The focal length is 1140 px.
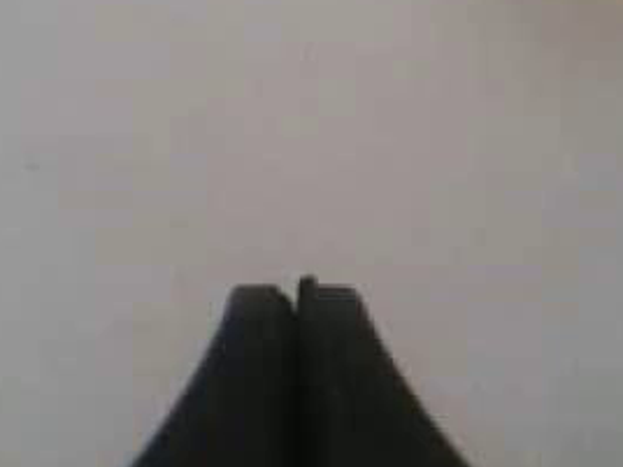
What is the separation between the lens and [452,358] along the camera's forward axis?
0.269 m

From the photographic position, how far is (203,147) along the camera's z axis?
1.057ft

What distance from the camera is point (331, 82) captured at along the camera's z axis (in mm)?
335

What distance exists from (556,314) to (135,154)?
124mm

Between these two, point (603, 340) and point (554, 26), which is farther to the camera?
point (554, 26)

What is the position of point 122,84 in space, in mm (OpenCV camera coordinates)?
(-58, -45, 344)

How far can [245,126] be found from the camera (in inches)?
12.85

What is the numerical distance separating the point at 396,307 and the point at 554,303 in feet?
0.121

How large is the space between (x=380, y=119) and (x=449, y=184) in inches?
1.25

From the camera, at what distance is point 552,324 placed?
27.3 cm

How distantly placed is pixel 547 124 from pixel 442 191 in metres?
0.038

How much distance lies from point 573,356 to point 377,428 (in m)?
0.184

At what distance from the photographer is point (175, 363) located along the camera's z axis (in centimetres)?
27.5

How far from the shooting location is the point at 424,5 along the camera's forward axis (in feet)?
1.164

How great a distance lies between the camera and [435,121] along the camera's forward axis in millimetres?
320

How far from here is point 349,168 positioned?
31.1 centimetres

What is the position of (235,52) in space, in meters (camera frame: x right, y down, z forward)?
(-0.023, -0.056, 0.348)

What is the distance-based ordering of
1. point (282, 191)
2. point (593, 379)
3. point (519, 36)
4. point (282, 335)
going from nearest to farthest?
point (282, 335) → point (593, 379) → point (282, 191) → point (519, 36)

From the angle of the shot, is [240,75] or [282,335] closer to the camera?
[282,335]

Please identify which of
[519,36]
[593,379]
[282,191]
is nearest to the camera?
[593,379]

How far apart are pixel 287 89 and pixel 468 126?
5.5cm

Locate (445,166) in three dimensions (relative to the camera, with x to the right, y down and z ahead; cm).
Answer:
(3.6, -1.8, 30.9)

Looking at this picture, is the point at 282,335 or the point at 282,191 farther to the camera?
the point at 282,191
